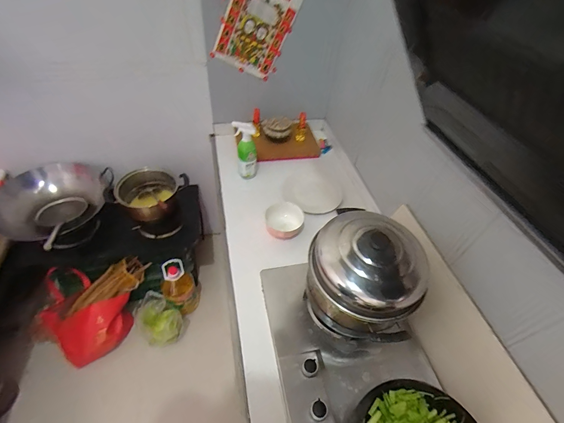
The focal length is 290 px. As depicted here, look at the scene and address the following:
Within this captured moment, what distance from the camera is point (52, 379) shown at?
1.28m

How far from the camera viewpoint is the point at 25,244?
111.9cm

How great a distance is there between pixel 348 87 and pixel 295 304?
3.230 feet

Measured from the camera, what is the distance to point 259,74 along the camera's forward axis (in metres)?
1.18

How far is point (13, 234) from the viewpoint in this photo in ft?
3.64

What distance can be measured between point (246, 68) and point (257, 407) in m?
1.12

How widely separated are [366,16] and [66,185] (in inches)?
55.66

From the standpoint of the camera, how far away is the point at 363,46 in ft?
3.95

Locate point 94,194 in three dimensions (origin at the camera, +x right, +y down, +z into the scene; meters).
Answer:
(-0.811, -0.073, 1.251)

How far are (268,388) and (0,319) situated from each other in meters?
1.31

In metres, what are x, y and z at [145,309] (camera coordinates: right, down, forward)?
(-0.666, 0.477, 1.412)

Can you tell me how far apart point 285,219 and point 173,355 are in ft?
3.19

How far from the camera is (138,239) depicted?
1.30m

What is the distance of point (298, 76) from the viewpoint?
1.26 m

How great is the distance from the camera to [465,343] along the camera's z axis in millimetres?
670

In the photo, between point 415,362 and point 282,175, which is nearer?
point 415,362

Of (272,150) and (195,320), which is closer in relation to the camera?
(272,150)

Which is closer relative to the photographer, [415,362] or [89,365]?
[415,362]

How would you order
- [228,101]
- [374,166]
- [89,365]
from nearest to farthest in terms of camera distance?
1. [374,166]
2. [228,101]
3. [89,365]

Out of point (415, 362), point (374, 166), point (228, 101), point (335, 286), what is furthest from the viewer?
point (228, 101)

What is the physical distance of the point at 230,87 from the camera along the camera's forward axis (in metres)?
1.18

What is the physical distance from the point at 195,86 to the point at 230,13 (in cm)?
27.0

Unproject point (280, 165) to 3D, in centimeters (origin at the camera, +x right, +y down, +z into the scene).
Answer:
(-0.8, -20.1, 127.0)
